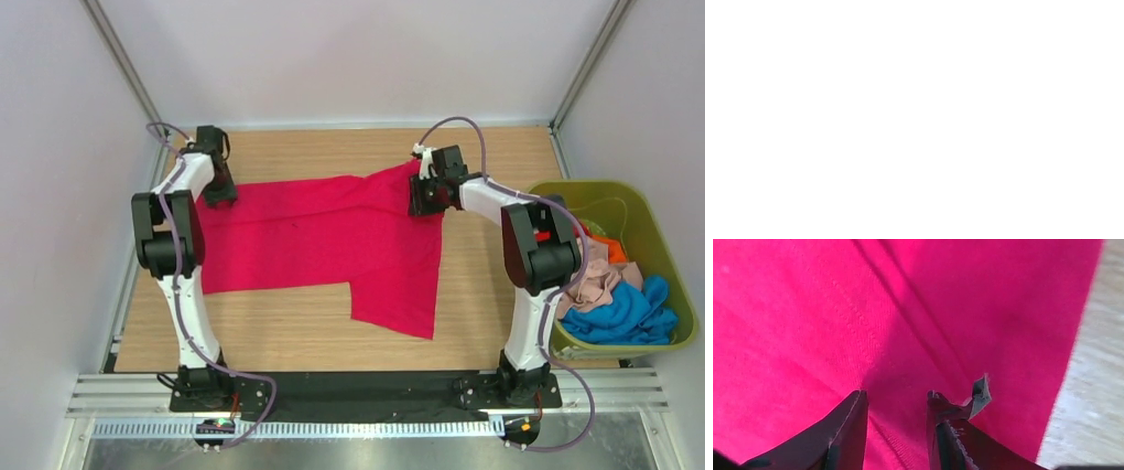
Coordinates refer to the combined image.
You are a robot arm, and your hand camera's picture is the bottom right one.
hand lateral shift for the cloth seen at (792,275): 4.5 cm to the left
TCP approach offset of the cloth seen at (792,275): 4.4 cm
